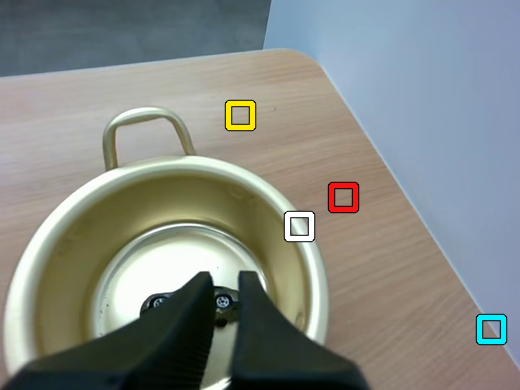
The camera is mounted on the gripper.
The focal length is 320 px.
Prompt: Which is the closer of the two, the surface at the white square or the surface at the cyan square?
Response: I'd say the surface at the white square.

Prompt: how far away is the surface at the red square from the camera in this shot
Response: It's roughly 301 millimeters from the lens.

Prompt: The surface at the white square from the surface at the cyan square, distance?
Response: approx 206 millimeters

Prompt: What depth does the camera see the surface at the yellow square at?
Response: I'd estimate 327 millimeters.

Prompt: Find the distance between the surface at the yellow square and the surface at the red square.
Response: That's roughly 133 millimeters.

